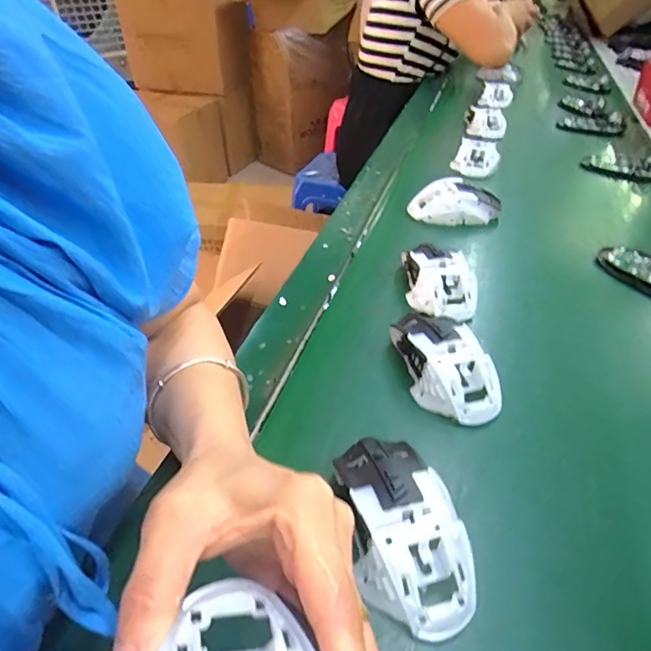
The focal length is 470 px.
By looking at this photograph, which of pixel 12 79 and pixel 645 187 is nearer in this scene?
pixel 12 79

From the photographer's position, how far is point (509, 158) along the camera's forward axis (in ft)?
3.174

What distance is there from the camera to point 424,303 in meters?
0.443

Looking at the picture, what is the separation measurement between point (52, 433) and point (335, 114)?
1.809m

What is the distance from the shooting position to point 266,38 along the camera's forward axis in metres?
1.949

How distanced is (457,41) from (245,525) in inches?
48.01

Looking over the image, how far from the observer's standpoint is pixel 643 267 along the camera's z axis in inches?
19.63

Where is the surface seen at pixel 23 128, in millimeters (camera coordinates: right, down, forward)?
(-117, -76, 181)

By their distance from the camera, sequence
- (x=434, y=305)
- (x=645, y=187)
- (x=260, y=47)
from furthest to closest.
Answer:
(x=260, y=47)
(x=645, y=187)
(x=434, y=305)

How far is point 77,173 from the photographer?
0.201 meters

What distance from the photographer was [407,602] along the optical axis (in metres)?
0.242

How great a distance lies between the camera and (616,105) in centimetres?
86.5

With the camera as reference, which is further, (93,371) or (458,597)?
(458,597)

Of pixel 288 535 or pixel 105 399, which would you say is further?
pixel 105 399

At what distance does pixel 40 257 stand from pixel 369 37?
114.0cm

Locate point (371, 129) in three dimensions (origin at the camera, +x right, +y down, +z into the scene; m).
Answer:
(0.117, -0.505, 1.202)

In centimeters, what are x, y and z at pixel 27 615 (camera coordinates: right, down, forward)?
(-12.3, 12.0, 19.3)

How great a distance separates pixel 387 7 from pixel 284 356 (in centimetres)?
98.7

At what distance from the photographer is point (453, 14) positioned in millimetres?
1070

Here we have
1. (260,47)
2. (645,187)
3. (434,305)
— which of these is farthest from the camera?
(260,47)

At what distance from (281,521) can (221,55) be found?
2194mm

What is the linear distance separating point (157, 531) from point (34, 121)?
163 mm

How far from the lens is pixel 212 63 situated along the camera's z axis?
1962 millimetres
